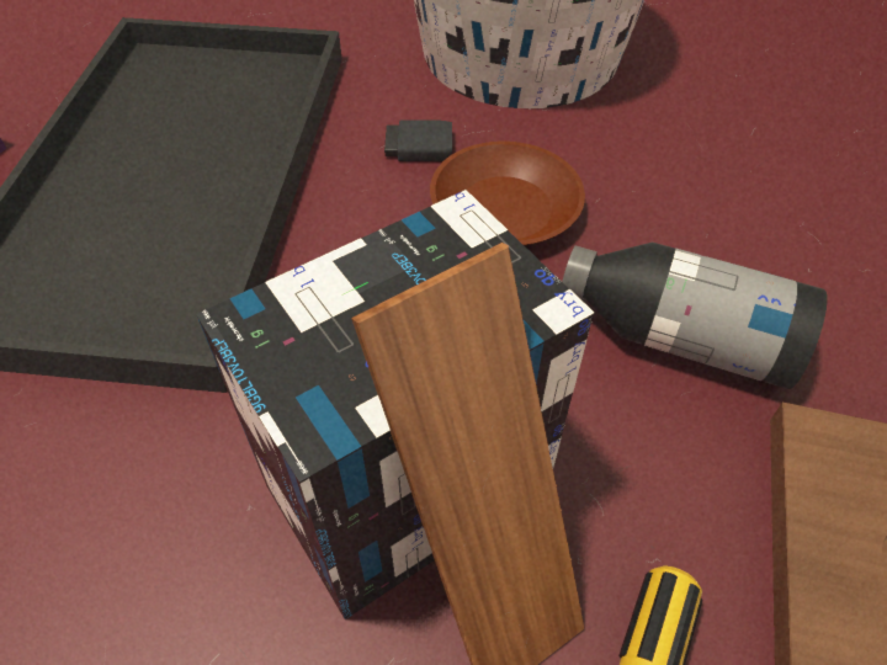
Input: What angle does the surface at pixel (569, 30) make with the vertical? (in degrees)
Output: 8°.
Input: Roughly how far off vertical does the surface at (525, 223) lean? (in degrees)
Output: 90°.
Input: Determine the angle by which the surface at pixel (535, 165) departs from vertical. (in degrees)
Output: 49°.
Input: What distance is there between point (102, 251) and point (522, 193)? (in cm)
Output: 27.8 cm.
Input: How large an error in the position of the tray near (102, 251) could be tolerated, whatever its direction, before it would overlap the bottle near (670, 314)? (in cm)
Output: 18.1 cm.
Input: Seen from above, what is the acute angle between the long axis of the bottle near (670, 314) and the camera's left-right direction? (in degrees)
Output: 22°.
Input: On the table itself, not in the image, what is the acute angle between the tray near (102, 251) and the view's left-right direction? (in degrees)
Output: 84°.
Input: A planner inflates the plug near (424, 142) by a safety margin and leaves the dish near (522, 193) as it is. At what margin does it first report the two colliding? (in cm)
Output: 1.3 cm.
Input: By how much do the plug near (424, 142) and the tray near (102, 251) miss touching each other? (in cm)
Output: 5.3 cm.
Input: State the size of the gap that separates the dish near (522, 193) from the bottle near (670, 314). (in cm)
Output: 2.8 cm.
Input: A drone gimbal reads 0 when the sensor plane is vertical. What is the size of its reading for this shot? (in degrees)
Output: 52°.
